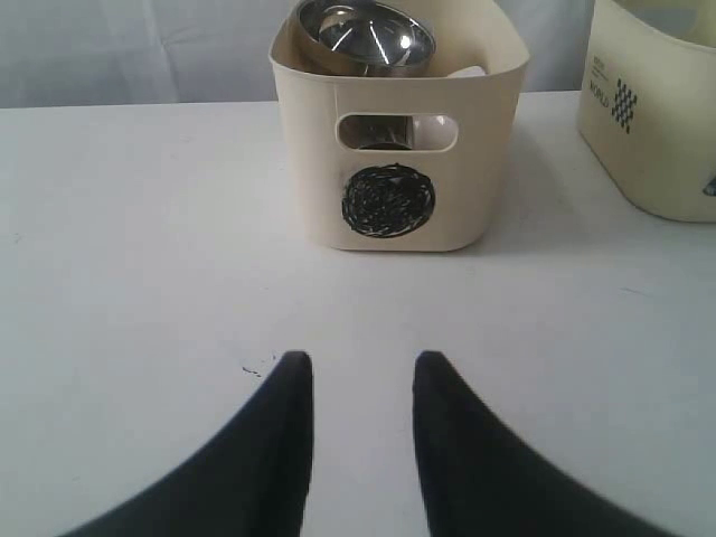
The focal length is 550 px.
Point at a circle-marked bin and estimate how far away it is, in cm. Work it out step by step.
Location: (392, 213)
Edges: (283, 125), (510, 125)
Size in pixels = 510 - 283 = 227 px
Real size ~ 14.8 cm
Depth = focal length * real size / size in pixels = 550 * 14.8 / 227 = 35.9 cm
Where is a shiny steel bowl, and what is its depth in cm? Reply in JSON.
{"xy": [364, 34], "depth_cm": 48.4}
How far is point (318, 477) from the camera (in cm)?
27.3
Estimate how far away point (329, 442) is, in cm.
28.9
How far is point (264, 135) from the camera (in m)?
0.611
